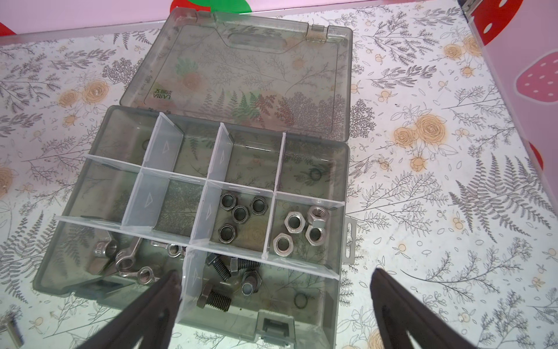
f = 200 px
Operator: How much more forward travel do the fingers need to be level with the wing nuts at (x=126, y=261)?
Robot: Approx. 9.5 cm.
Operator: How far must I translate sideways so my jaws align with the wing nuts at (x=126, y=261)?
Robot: 17.4 cm to the left.
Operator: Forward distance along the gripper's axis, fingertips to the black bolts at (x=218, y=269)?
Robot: Approx. 8.9 cm.
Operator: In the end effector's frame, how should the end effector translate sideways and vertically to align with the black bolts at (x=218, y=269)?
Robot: 6.6 cm to the left, 10.3 cm down.
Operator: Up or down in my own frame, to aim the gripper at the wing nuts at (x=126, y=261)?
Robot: Down.
